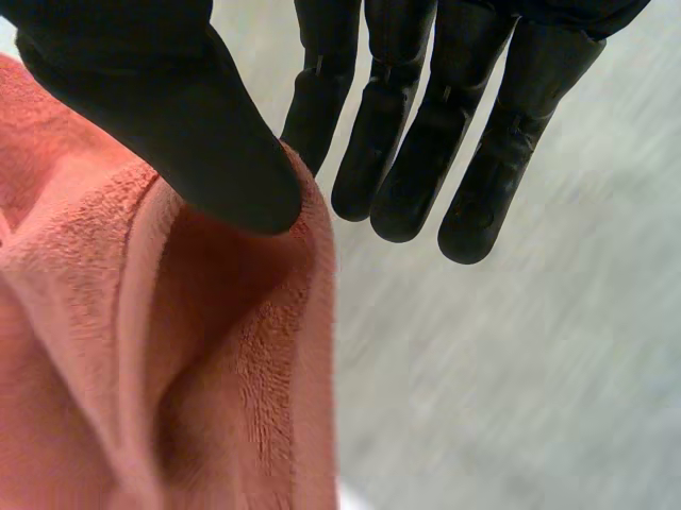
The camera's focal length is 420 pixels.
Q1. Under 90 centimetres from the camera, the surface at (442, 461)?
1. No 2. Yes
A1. 2

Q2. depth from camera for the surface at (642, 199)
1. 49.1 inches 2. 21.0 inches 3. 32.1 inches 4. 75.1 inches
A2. 2

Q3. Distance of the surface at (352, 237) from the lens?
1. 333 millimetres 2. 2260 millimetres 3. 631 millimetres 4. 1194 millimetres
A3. 3

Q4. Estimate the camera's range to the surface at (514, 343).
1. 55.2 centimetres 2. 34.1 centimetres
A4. 1

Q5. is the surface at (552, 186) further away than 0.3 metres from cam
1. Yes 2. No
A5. 1

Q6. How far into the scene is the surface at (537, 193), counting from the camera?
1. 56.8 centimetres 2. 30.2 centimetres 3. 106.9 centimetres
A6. 1

